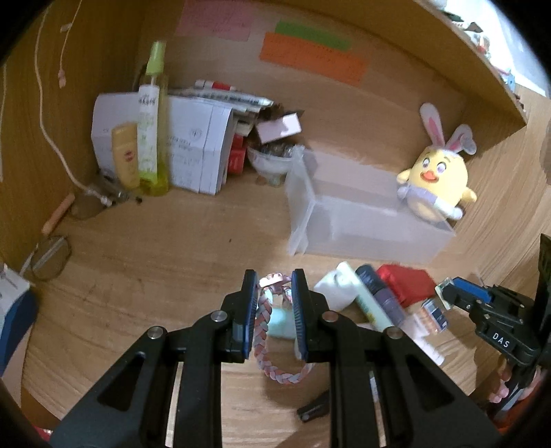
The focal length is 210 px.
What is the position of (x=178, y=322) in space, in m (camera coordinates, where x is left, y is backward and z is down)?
(0.082, -0.153, 0.085)

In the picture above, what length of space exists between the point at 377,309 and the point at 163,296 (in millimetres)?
197

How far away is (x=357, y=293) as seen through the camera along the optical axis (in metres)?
0.19

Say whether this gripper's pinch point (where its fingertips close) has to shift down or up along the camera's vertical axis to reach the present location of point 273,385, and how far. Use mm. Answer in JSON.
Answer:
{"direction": "down", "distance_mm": 91}

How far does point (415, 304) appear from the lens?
217 millimetres

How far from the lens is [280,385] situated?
0.13 metres

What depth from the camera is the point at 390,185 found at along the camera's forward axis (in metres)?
0.36

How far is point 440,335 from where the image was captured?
0.585 feet

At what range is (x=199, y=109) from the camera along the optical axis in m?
0.23

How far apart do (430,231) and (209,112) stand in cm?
32.8

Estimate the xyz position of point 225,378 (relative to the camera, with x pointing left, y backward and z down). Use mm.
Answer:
(38, -126, 118)

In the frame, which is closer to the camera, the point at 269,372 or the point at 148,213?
the point at 269,372

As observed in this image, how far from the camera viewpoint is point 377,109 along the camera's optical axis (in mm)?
372

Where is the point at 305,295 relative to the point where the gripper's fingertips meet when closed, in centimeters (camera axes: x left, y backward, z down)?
(-1.4, 4.0, -0.2)

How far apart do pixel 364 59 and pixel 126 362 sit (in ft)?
1.66

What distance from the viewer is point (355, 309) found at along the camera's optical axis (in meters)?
0.20

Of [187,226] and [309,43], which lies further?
[309,43]

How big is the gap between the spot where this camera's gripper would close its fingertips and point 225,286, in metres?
0.08

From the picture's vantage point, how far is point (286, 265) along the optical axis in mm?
232

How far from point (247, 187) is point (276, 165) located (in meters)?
0.06

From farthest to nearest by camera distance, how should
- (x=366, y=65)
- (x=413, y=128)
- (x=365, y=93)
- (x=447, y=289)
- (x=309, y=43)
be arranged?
(x=413, y=128) → (x=365, y=93) → (x=366, y=65) → (x=309, y=43) → (x=447, y=289)

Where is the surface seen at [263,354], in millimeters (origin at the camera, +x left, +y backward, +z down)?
(6, -102, 73)

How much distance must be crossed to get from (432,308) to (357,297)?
0.13m

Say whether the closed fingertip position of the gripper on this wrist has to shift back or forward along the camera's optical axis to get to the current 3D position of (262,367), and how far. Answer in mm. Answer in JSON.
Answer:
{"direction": "back", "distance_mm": 32}

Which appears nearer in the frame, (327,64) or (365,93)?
(327,64)

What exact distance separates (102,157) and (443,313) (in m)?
0.57

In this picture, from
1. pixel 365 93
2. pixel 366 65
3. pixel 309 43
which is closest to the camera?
pixel 309 43
